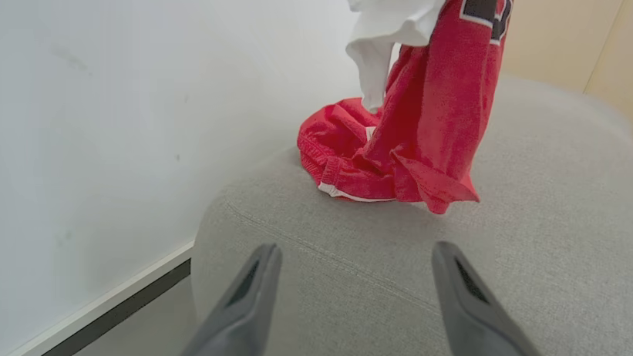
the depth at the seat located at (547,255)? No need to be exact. about 35 cm
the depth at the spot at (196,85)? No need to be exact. about 67 cm
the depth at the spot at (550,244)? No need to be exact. about 37 cm
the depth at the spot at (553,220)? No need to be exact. about 40 cm
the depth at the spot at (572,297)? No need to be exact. about 32 cm
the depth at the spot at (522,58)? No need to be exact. about 140 cm
